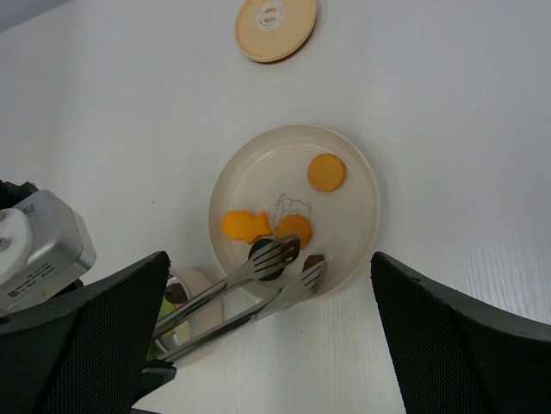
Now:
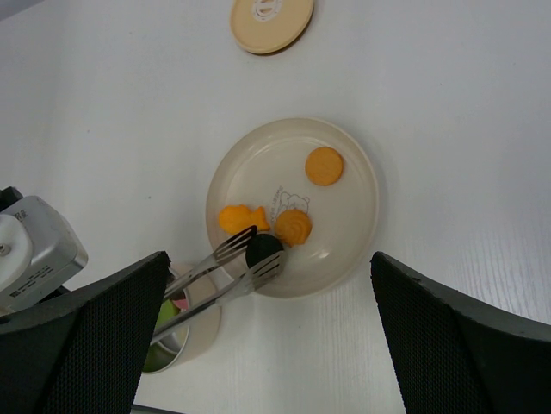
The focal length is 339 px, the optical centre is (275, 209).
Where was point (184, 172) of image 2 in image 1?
[188, 178]
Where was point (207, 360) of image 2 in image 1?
[208, 364]
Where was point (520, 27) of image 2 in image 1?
[519, 37]
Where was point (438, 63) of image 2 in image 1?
[438, 72]
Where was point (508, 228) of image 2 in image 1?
[508, 235]
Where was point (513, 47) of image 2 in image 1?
[512, 57]
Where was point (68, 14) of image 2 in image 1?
[77, 23]
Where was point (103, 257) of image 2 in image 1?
[107, 261]
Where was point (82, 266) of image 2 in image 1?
[89, 266]
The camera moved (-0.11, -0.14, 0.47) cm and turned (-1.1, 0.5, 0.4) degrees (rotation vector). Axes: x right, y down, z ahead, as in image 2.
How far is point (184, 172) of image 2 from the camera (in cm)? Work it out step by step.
Same point in image 1: (188, 178)
Lens distortion: small
Without the rotation = (188, 178) rotated by (1.1, -0.5, -0.4) degrees = (184, 172)
Disparity in x = 184 - 184 = 0 px, too small to triangulate
Depth: about 45.3 cm
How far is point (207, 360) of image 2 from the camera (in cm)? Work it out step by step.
Same point in image 1: (208, 364)
Lens distortion: small
Without the rotation = (208, 364) rotated by (1.1, -0.5, -0.4) degrees = (207, 357)
Disparity in y = 357 - 360 = -3 px, too small to triangulate
Depth: about 39.4 cm
